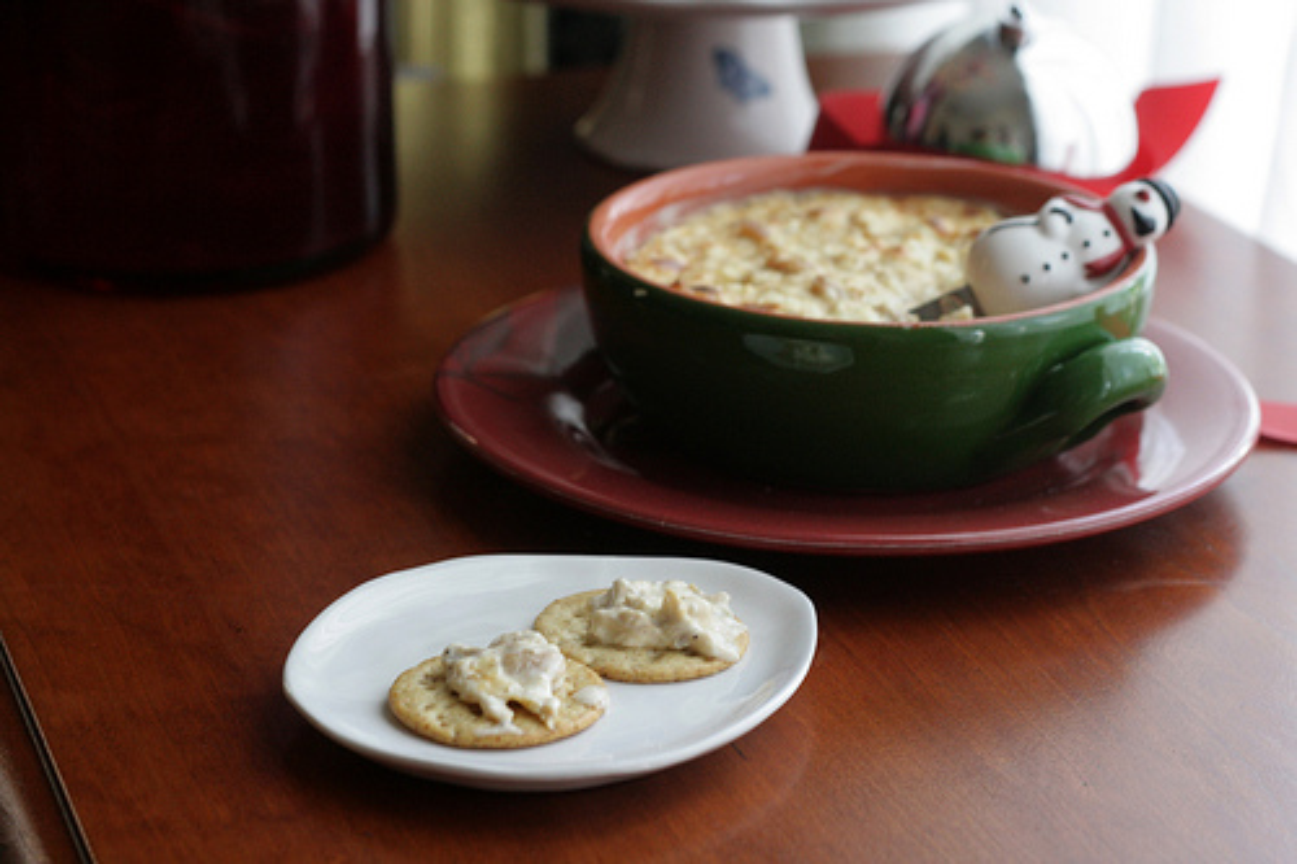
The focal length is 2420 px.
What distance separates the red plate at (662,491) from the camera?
0.660 meters
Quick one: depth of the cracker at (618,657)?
0.585 meters
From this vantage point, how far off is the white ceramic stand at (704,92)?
0.972 meters
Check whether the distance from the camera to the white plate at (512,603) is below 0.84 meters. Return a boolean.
True
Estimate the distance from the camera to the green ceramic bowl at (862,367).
0.642 meters
